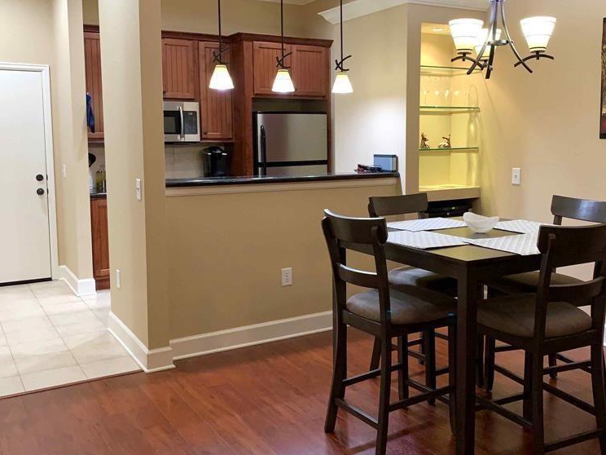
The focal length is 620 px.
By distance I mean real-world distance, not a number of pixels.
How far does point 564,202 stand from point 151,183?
2.28 meters

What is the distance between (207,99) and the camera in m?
6.08

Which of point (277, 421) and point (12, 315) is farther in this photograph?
point (12, 315)

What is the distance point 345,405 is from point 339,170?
3.03 metres

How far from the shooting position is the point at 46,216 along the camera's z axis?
6.00 meters

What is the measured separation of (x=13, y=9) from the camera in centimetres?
565

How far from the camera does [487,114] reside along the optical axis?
466 cm

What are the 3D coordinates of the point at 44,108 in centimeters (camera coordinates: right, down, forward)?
(-241, -112, 585)

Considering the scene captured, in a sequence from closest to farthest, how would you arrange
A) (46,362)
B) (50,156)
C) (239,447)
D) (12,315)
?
(239,447) → (46,362) → (12,315) → (50,156)

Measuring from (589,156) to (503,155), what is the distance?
74cm

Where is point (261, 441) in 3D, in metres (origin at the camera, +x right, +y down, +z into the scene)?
(-0.19, 0.96, 2.80)

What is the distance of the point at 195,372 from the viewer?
11.9 feet

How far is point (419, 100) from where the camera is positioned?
4.52m

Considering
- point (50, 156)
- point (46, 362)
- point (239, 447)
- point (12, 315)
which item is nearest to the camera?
point (239, 447)

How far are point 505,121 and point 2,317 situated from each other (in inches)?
161

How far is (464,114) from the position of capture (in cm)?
485

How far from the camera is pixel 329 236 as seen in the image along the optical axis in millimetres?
2668

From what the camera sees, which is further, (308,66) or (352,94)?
(308,66)

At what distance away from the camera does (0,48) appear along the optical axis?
564 centimetres

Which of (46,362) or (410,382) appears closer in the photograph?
(410,382)

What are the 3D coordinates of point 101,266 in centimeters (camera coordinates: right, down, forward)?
(-182, 35, 571)

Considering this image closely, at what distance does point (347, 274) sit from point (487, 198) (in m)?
2.51

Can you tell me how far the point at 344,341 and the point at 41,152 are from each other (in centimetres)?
422
